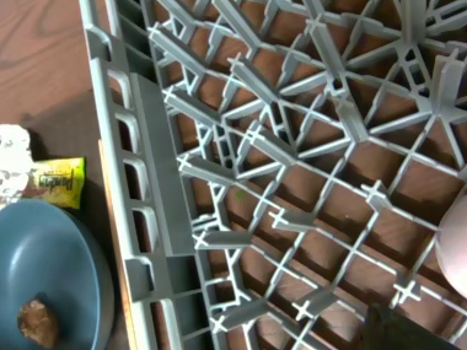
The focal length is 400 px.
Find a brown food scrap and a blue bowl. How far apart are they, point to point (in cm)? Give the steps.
Brown food scrap: at (36, 319), depth ≈ 41.6 cm
Blue bowl: at (36, 257), depth ≈ 45.4 cm
Gap in the image plane ≈ 6.1 cm
Depth gap = 45.4 - 41.6 = 3.8 cm
Total distance = √(gap in the image plane² + depth gap²) = √(6.1² + 3.8²) = 7.2 cm
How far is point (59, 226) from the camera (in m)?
0.42
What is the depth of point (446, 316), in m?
0.25
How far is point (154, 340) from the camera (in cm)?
26.5
